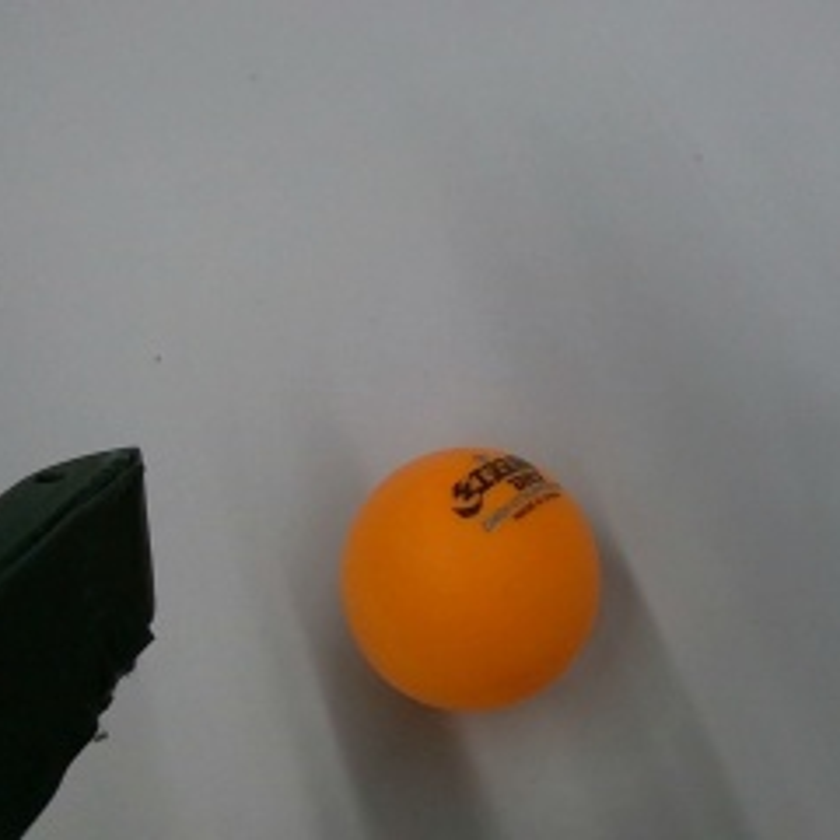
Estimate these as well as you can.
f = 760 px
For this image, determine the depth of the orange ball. About 10.3 cm.
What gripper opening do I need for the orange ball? About 3.7 cm.
